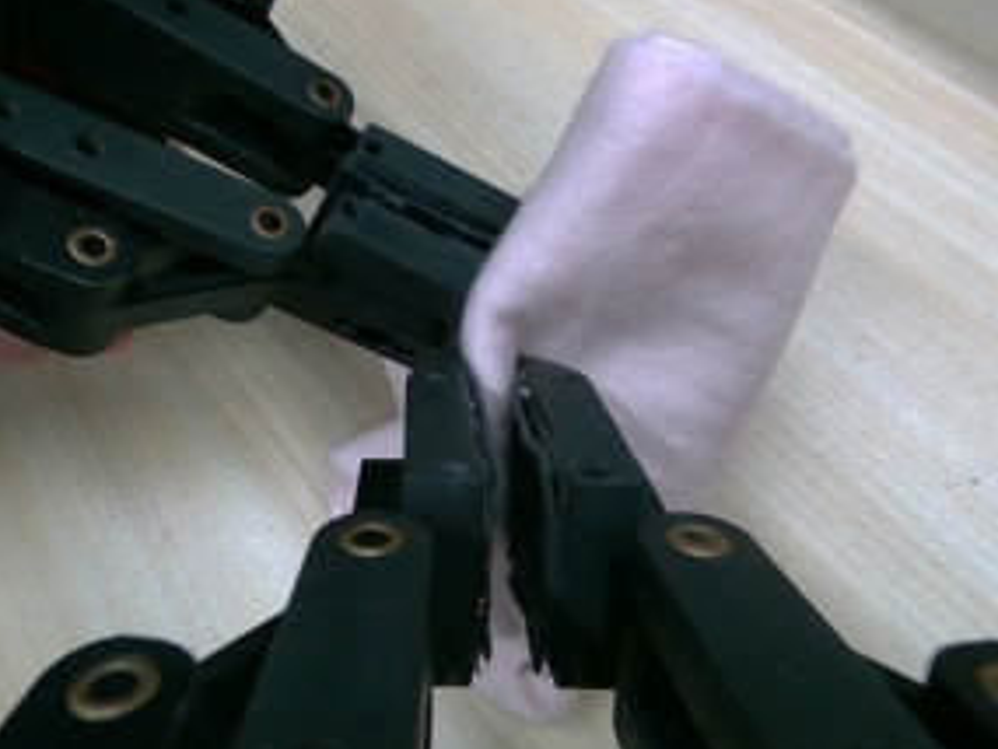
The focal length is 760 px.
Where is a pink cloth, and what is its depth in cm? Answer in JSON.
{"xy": [653, 264], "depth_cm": 8.6}
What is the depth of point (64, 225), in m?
0.086
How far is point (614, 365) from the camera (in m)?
0.093
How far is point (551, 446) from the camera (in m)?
0.074
